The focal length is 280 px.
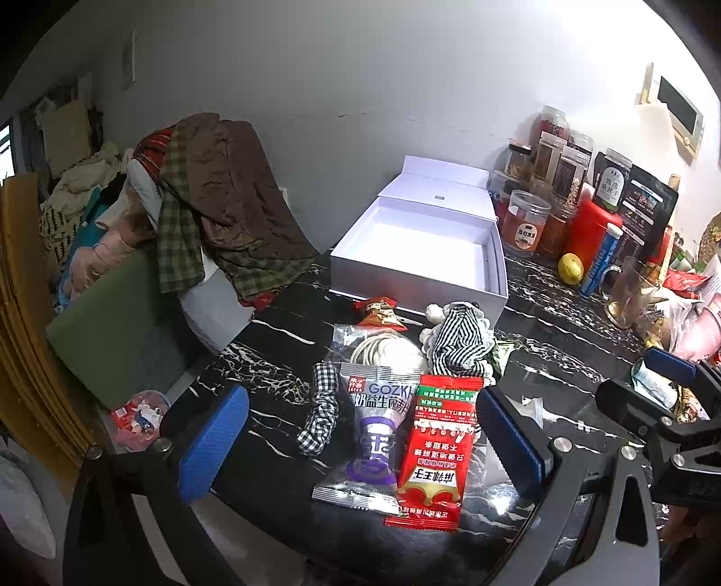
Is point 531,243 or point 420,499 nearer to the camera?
point 420,499

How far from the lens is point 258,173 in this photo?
80.1 cm

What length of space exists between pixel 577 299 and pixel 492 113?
473mm

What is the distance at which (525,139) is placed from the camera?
49.5cm

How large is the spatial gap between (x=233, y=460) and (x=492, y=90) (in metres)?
0.822

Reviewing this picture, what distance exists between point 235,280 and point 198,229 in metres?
0.195

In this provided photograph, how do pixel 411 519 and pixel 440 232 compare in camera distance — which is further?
pixel 440 232

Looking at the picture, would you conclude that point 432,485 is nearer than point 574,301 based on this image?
Yes

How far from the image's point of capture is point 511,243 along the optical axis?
467 mm

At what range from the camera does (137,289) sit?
719 millimetres

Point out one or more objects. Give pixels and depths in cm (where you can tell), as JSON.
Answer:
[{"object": "red snack pouch", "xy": [379, 313], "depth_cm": 29.6}, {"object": "coiled white cable", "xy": [382, 351]}, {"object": "red packet", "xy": [439, 446], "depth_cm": 19.5}, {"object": "small checked scrunchie", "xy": [322, 412], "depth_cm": 21.1}, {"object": "silver-purple packet", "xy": [369, 441], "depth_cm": 17.9}]

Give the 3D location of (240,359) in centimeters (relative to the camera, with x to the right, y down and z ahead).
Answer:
(-13.3, 6.1, 28.5)

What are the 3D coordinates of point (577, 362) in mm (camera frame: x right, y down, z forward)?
(298, 78, 286)

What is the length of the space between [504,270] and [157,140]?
87.2cm

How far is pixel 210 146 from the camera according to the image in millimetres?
601

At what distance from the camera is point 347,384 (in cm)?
22.0

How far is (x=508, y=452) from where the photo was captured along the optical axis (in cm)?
7.5

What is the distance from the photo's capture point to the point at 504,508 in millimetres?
170
